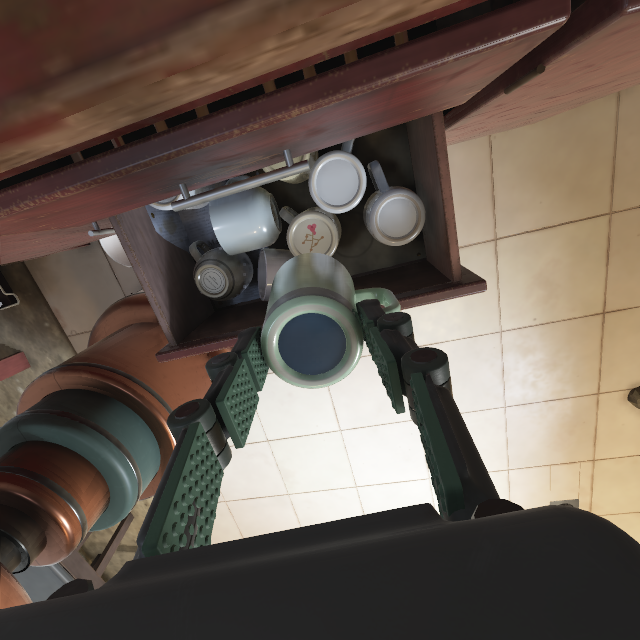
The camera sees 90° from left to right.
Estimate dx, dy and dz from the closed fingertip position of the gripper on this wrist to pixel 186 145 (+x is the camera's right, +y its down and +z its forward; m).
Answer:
(-0.077, -0.121, 0.023)

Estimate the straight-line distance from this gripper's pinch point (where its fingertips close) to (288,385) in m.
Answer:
1.029

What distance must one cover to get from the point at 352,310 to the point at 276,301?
42 millimetres

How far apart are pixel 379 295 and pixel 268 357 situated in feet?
0.359

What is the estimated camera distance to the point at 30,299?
1.103 metres

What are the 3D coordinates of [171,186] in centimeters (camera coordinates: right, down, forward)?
(-13.6, -12.3, 29.0)

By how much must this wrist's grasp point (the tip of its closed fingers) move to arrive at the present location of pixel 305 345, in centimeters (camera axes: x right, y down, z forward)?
(-0.4, -0.1, 0.2)

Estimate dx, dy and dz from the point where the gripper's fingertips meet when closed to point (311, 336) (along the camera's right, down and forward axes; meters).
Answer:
(-0.001, -0.006, 0.001)

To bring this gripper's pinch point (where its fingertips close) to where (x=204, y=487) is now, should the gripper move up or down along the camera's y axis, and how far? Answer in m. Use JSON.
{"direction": "down", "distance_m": 0.037}

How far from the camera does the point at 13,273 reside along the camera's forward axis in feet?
3.513

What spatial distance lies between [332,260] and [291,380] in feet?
0.354

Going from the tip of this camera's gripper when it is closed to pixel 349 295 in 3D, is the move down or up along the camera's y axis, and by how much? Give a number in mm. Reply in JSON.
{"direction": "up", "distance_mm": 30}

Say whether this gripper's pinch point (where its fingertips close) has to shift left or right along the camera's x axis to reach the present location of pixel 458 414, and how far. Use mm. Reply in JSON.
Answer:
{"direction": "right", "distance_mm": 45}

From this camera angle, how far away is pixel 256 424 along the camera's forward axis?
1.247 m

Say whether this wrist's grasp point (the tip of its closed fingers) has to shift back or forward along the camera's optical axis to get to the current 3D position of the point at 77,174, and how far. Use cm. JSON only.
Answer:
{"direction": "forward", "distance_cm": 3.5}

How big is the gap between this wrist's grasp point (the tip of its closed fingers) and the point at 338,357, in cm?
1.6

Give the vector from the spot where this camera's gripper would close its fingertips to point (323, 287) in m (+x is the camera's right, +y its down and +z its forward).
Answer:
(0.006, -0.033, 0.007)

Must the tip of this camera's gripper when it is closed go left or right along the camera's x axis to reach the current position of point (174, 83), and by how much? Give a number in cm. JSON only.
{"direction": "left", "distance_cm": 5.9}

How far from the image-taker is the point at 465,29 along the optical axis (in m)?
0.162

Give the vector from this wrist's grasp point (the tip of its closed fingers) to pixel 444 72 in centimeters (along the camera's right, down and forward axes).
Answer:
(7.6, -15.8, 1.3)
